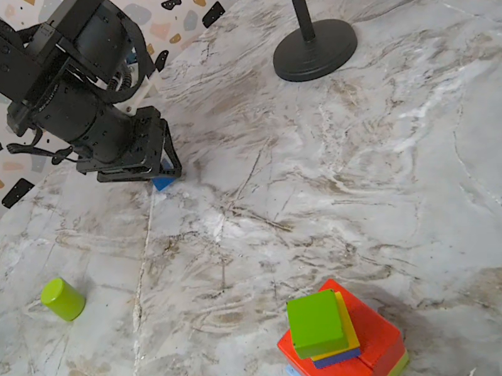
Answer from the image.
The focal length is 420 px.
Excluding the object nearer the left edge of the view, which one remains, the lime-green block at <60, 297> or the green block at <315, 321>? the green block
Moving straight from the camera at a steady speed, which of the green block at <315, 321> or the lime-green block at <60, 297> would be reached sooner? the green block
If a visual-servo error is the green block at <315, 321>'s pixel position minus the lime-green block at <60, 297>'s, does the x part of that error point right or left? right
